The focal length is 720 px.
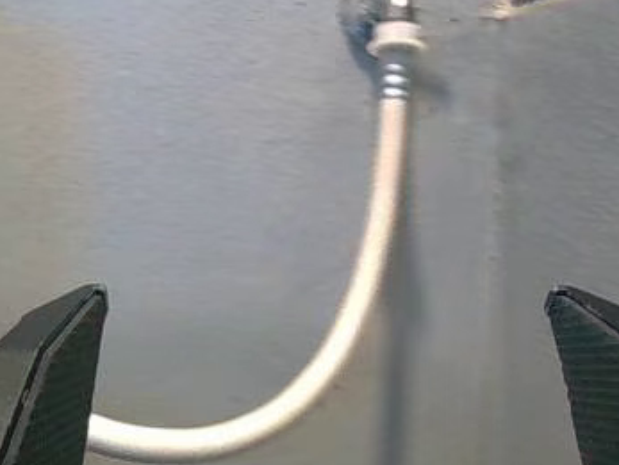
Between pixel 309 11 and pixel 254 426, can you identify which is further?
pixel 309 11

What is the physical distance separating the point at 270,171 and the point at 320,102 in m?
0.06

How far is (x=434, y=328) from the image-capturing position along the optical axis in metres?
0.58

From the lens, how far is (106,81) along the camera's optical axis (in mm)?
498

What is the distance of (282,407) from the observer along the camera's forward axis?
15.29 inches

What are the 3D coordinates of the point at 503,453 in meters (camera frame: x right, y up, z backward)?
(0.147, -0.168, -0.567)

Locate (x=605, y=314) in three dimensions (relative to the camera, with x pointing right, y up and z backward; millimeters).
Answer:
(40, -11, -102)

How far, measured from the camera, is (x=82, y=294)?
0.10m

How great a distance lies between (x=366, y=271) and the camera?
0.44m

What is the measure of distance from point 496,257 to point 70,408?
50.9 centimetres

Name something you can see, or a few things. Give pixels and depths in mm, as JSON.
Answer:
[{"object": "white hose", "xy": [366, 277], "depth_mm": 439}, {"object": "grey wall", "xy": [214, 61], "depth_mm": 513}]

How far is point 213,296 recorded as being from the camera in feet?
1.75

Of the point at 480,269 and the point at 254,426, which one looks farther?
the point at 480,269

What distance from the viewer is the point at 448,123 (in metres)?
0.56

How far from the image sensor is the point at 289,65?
1.723 ft

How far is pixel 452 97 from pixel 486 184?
72mm

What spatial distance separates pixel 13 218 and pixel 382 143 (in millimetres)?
261
